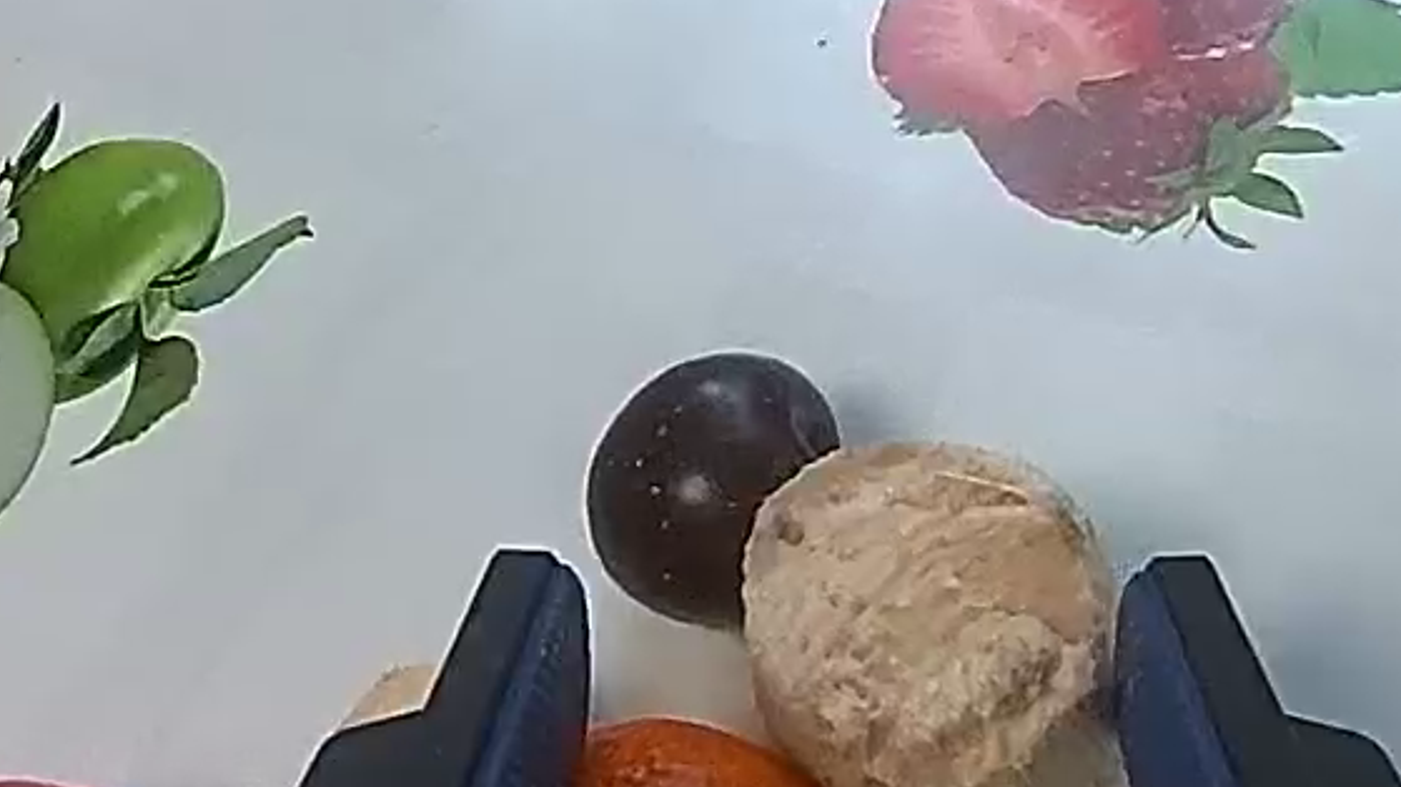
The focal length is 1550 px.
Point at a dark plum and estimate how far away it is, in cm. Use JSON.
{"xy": [710, 437], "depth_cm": 14.7}
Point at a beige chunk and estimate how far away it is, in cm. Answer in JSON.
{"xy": [921, 582], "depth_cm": 12.3}
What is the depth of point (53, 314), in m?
0.214
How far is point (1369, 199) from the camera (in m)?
0.175
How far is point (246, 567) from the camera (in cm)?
17.6
